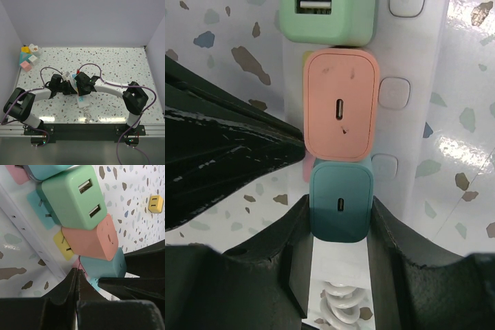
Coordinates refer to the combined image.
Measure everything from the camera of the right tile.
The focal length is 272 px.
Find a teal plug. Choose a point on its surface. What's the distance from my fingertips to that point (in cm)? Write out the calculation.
Where the fingertips would meet: pixel (340, 201), depth ~ 14.9 cm
Teal plug: pixel (339, 189), depth ~ 11.6 cm
Forward = object depth - fingertip depth = 11.6 - 14.9 = -3.3 cm
Right of the fingertips ~ 0.0 cm
Down from the fingertips ~ -0.9 cm
Distance = sqrt(forward**2 + right**2 + down**2) = sqrt((-3.3)**2 + 0.0**2 + (-0.9)**2) = 3.4 cm
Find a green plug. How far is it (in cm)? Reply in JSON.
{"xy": [327, 21], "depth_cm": 8.5}
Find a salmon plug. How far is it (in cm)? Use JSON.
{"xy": [341, 103], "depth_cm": 10.0}
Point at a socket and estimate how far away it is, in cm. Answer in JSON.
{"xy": [414, 130], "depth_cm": 14.1}
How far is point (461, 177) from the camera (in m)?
0.181
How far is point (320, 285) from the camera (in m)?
0.252
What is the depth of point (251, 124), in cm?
11.7
